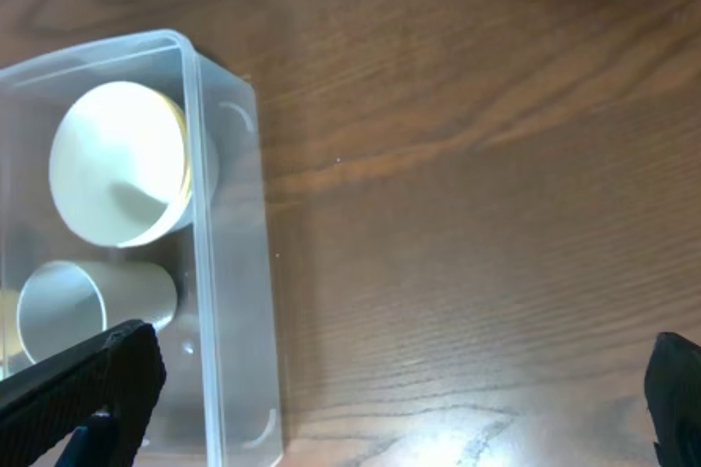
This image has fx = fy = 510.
the container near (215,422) from fingertips, gripper axes:
Left by 4.2 in, then down by 7.0 in, then forward by 5.4 in.
